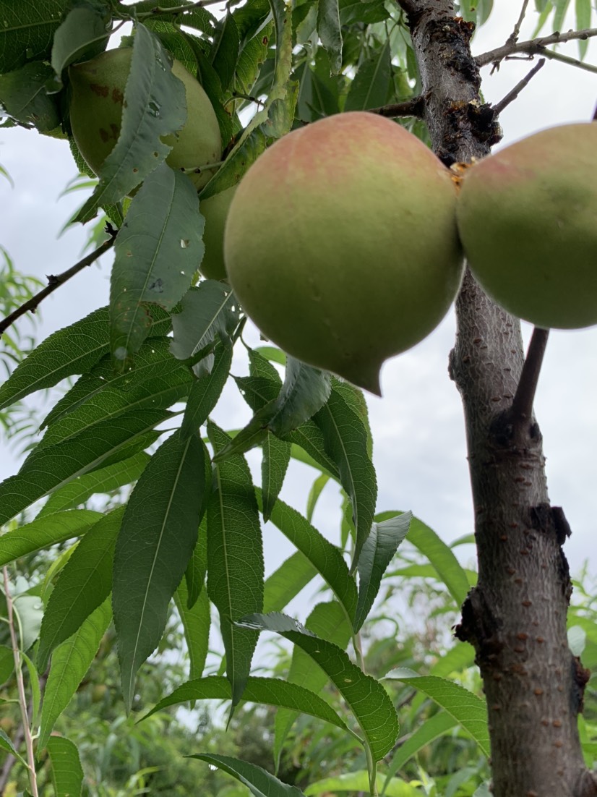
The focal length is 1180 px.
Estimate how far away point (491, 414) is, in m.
0.411
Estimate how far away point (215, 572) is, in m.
0.469
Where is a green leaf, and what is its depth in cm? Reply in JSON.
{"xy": [233, 560], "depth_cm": 47.0}
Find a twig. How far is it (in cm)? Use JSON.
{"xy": [528, 379], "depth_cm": 38.4}
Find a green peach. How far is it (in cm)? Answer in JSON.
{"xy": [346, 243], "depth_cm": 31.8}
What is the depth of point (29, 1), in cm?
42.1
